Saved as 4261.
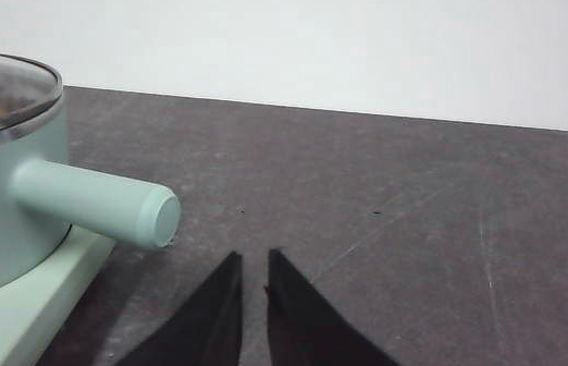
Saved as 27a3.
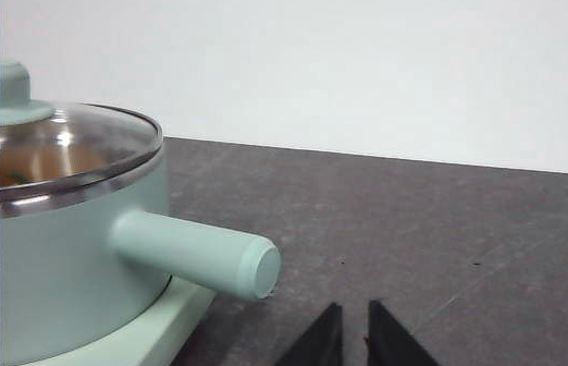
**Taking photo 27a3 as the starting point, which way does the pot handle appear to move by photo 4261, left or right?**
left

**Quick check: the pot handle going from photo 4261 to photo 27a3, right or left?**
right

